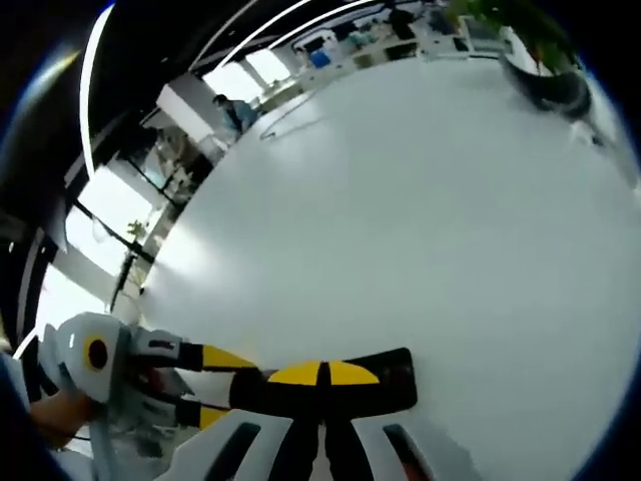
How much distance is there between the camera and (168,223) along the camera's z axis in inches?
77.41

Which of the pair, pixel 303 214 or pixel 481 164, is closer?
pixel 481 164

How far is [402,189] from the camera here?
185 millimetres

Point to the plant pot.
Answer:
(546, 85)

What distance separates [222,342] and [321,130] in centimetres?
40.9

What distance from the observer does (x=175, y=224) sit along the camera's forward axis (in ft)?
2.353

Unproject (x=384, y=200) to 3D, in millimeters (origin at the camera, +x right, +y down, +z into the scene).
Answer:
(60, -56, 190)

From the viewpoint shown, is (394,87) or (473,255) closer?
(473,255)

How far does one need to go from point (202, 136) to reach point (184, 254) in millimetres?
3945

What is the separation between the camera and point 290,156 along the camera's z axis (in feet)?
1.218

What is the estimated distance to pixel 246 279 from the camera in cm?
24.1

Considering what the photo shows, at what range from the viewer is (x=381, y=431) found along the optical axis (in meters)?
0.046

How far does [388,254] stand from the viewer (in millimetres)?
160

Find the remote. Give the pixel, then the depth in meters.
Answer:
(391,376), 0.102 meters

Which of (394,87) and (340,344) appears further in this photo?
(394,87)

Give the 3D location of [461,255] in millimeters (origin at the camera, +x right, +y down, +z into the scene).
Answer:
(98, -3, 126)

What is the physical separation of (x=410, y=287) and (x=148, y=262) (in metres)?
1.039

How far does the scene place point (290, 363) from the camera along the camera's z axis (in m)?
0.154

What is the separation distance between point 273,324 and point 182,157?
2702 millimetres
